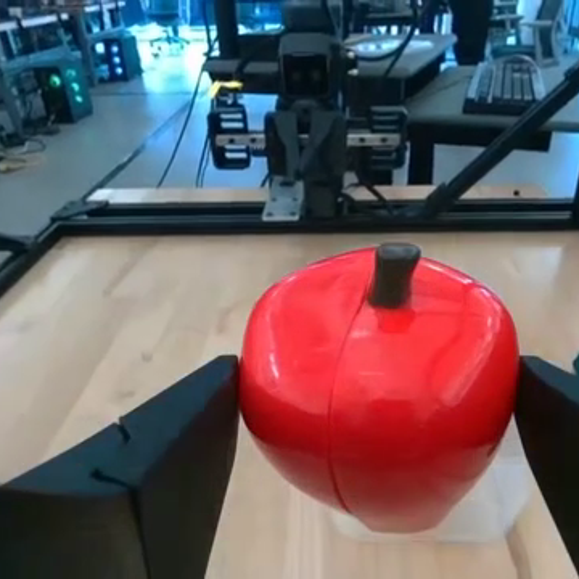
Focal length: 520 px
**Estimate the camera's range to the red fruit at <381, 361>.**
9.0 centimeters

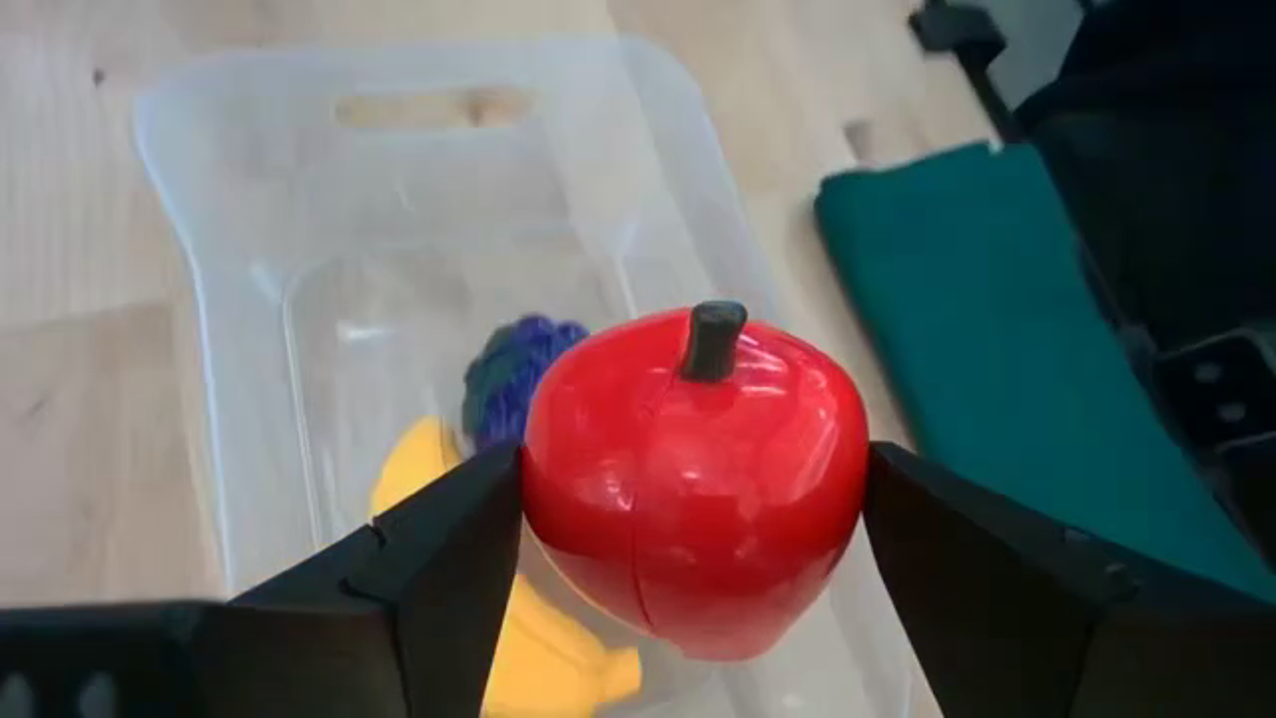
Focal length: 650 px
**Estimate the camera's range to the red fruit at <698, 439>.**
9.0 centimeters

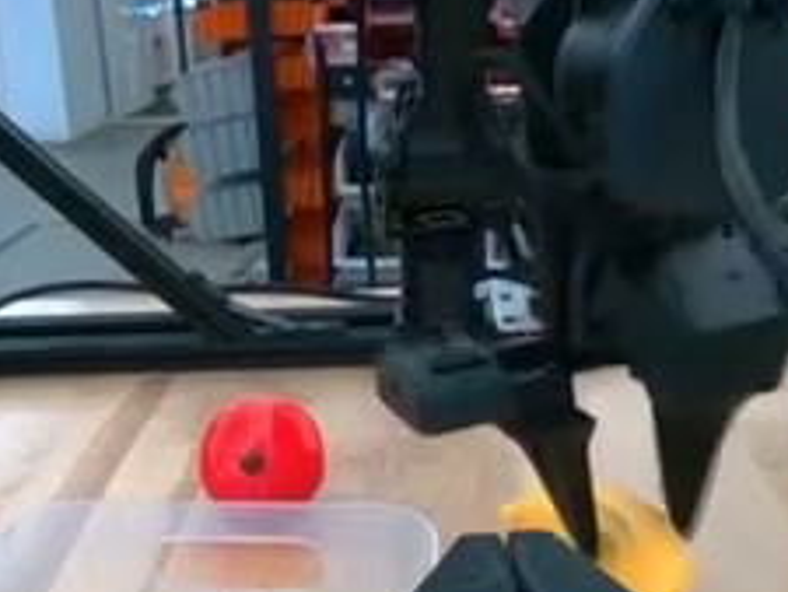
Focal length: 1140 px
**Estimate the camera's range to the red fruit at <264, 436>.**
52.5 centimeters

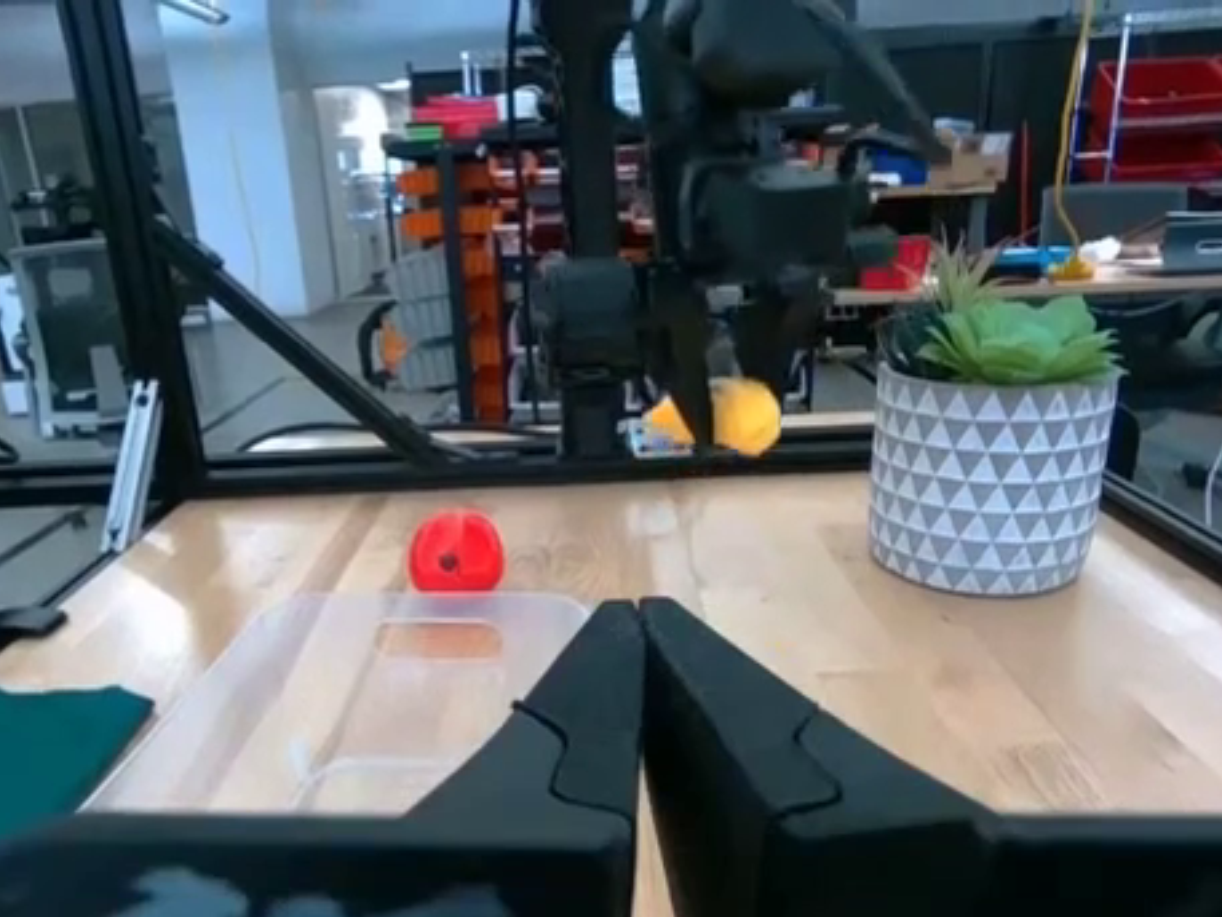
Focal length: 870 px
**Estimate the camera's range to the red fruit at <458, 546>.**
52.5 centimeters

